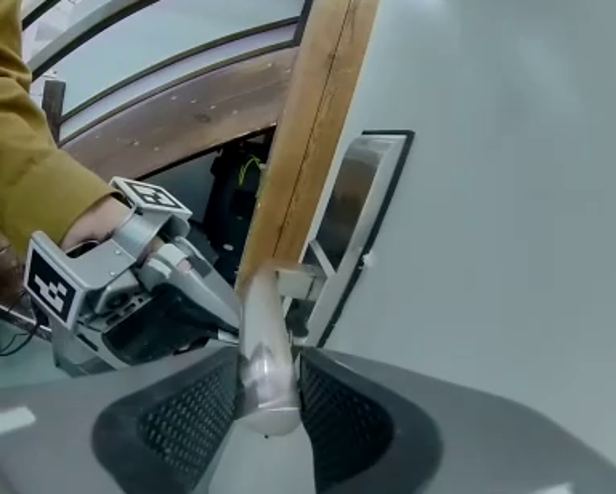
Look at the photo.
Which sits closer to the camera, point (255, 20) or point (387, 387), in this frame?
point (387, 387)
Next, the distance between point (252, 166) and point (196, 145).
486 mm
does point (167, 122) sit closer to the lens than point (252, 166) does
yes
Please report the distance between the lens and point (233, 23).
1438 mm
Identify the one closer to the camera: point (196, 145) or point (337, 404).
point (337, 404)
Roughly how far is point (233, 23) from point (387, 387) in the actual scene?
2369 mm
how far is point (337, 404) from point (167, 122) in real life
747 mm
